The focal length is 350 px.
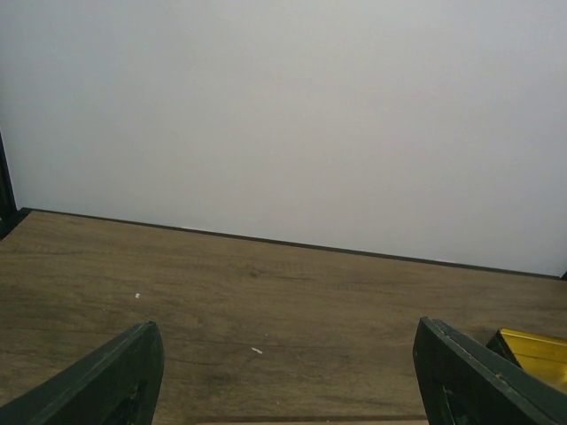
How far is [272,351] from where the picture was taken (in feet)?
1.483

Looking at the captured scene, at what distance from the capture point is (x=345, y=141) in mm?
596

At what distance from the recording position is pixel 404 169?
2.085 ft

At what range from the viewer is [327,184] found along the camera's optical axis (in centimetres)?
63.8

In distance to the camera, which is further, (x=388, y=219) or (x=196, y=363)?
(x=388, y=219)

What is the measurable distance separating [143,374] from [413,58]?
0.580m

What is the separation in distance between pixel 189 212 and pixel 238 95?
23.5cm

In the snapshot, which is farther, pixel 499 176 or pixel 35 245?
pixel 499 176

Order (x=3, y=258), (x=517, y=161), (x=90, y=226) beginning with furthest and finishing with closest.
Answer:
(x=517, y=161) > (x=90, y=226) > (x=3, y=258)

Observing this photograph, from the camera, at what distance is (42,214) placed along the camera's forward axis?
57.4 cm

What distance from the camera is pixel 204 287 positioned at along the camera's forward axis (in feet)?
1.707

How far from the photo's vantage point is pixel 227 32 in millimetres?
492

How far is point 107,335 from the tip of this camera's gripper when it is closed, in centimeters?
40.6

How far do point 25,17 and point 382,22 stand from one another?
49.3cm

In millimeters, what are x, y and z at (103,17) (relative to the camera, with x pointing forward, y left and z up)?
(469, 251, 271)

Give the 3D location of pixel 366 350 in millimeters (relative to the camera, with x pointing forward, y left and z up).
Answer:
(488, -112, -190)

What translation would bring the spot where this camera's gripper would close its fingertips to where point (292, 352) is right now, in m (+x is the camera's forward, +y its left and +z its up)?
(0.363, -0.007, -0.147)

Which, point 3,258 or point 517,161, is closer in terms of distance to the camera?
point 3,258

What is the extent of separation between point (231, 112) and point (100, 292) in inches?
12.86

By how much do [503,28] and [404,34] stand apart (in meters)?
0.155

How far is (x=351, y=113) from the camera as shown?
57.1 cm

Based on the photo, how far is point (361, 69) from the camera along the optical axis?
536mm

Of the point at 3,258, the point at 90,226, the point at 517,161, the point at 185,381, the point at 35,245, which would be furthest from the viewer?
the point at 517,161

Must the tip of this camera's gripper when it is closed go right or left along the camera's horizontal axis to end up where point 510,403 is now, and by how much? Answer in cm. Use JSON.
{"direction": "right", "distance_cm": 3.6}

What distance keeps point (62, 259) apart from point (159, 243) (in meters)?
0.140

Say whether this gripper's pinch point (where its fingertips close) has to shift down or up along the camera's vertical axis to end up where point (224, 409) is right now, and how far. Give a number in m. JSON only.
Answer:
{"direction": "down", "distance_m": 0.177}

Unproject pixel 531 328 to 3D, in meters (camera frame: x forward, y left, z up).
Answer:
(0.611, -0.435, -0.201)
